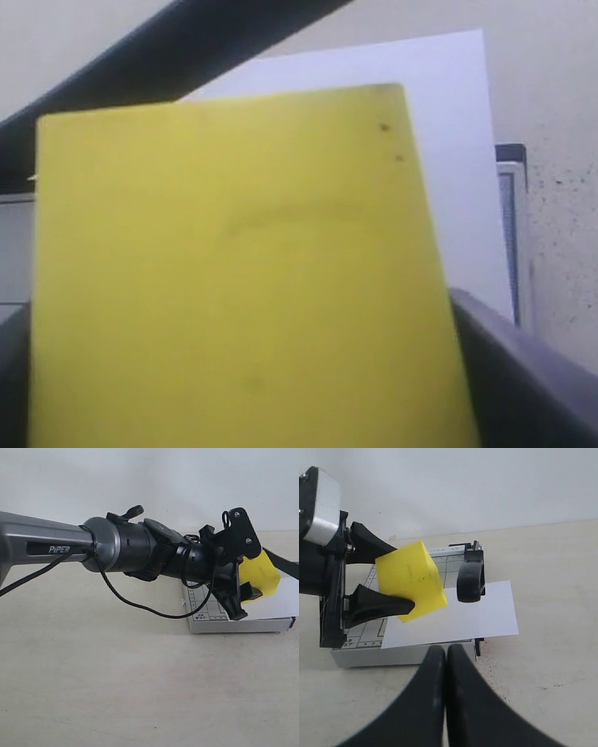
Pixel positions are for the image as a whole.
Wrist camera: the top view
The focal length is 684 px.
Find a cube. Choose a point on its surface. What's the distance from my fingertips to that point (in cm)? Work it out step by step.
Where the fingertips would meet: pixel (257, 369), depth ≈ 12.0 cm
Cube: pixel (246, 302), depth ≈ 10.3 cm
Forward = object depth − fingertip depth = 10.3 − 12.0 = -1.7 cm
Right of the fingertips ≈ -0.2 cm
Down from the fingertips ≈ -1.4 cm
Total distance = √(forward² + right² + down²) = √((-1.7)² + (-0.2)² + (-1.4)²) = 2.2 cm
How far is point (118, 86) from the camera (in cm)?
20.3
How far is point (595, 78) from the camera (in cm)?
23.8
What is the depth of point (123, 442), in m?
0.096
